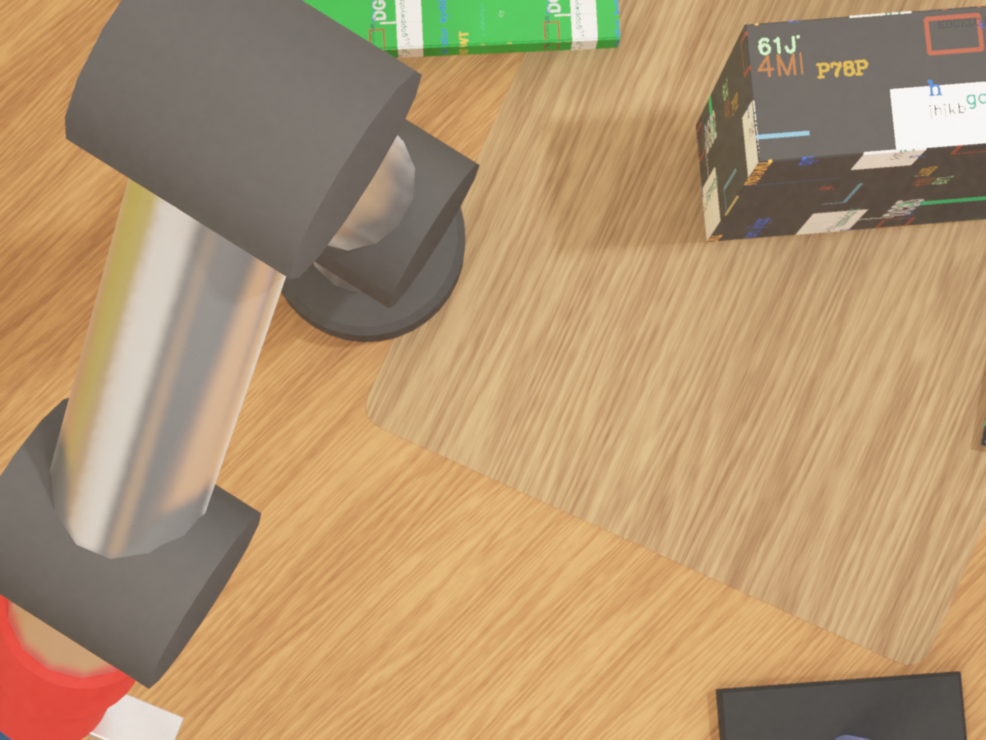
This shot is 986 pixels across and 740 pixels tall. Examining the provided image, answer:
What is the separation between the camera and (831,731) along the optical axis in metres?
1.234

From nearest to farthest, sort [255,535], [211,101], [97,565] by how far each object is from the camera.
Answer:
[211,101]
[97,565]
[255,535]

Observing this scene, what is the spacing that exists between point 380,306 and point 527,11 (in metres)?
0.173

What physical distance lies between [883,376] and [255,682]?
0.358m

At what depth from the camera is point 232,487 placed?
1.257 m

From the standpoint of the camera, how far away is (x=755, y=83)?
107.1cm

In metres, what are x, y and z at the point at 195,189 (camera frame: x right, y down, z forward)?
(-0.091, -0.055, 0.751)

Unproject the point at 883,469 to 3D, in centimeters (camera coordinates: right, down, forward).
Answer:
(20.1, 5.1, 126.4)

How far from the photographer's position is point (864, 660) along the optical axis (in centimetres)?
125.3

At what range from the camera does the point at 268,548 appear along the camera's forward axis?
1.253 metres

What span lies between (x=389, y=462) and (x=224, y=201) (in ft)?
1.709

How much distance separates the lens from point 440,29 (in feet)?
4.150

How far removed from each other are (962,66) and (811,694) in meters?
0.340

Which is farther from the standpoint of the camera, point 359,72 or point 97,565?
point 97,565

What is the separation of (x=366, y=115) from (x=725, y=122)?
451 millimetres

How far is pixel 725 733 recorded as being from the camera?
1233 millimetres

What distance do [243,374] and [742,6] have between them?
53.7 cm

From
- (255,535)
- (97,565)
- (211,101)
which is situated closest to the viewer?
(211,101)

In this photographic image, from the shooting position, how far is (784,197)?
1161mm

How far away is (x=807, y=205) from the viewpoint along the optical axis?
1.190m

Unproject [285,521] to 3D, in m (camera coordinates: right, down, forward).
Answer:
(-0.106, 0.077, 1.255)

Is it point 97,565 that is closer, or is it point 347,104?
point 347,104
